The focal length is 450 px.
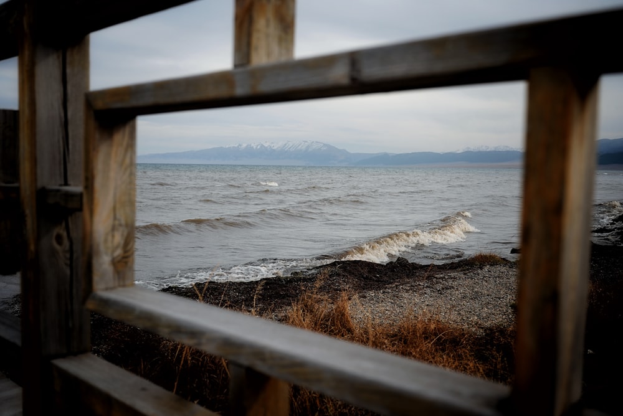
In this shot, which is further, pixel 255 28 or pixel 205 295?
pixel 205 295

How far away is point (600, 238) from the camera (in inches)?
496

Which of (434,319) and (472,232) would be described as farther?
(472,232)

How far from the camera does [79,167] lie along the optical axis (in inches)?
77.3

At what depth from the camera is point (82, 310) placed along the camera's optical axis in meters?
1.93

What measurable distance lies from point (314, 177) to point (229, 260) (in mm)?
48964

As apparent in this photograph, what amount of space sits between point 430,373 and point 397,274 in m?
7.93

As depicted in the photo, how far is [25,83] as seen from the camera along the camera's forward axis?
1873 mm

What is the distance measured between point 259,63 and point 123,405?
3.96ft

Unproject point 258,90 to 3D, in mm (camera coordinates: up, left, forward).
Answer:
(289, 131, 1095)

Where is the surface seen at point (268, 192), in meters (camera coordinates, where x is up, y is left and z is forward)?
(1.05, 2.87, 29.52)

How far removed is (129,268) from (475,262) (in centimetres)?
912

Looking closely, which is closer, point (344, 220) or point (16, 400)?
point (16, 400)

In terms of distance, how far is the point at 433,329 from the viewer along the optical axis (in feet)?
14.6

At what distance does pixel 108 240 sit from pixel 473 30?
135cm

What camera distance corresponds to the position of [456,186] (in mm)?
45812

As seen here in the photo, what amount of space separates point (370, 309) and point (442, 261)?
5294 mm

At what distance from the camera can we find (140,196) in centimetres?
2489

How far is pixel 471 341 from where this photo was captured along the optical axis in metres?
4.43

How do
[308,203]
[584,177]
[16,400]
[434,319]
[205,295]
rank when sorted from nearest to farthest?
[584,177]
[16,400]
[434,319]
[205,295]
[308,203]

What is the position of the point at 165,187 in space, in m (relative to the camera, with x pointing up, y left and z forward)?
(1.38, 9.94, 30.31)

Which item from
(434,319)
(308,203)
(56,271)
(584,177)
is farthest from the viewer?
(308,203)

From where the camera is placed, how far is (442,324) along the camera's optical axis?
458 cm
